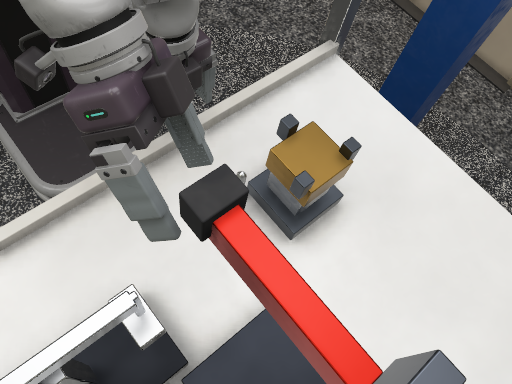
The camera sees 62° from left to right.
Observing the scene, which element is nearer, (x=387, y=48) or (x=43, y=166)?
(x=43, y=166)

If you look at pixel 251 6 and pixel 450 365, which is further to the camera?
pixel 251 6

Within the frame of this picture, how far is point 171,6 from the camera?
0.442 m

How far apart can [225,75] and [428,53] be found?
920 millimetres

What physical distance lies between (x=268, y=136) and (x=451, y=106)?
5.130 ft

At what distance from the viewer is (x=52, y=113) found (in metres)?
1.403

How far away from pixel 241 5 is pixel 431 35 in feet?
3.845

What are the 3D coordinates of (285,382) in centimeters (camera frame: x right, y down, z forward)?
(3.7, 24.2, 53.9)

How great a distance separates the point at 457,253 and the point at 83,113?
2.013ft

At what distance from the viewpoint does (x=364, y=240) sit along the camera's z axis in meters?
0.676

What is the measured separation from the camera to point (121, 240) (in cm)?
62.4

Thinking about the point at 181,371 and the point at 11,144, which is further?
the point at 11,144

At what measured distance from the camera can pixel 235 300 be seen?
607 mm

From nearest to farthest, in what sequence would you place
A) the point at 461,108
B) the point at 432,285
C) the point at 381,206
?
the point at 432,285, the point at 381,206, the point at 461,108

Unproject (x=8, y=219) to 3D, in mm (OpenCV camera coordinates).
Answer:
(-860, 96, 1474)

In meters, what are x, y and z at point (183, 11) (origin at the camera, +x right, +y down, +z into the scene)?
(-0.077, -0.191, 0.449)

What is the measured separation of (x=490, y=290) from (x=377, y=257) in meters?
0.185

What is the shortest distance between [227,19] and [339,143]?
1.523 meters

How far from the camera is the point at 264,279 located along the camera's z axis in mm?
298

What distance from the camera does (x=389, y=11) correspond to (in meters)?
2.234

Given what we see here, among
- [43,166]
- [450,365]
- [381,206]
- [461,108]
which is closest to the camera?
[450,365]

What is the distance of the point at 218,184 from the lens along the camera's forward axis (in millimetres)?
313

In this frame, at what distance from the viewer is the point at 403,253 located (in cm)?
67.5
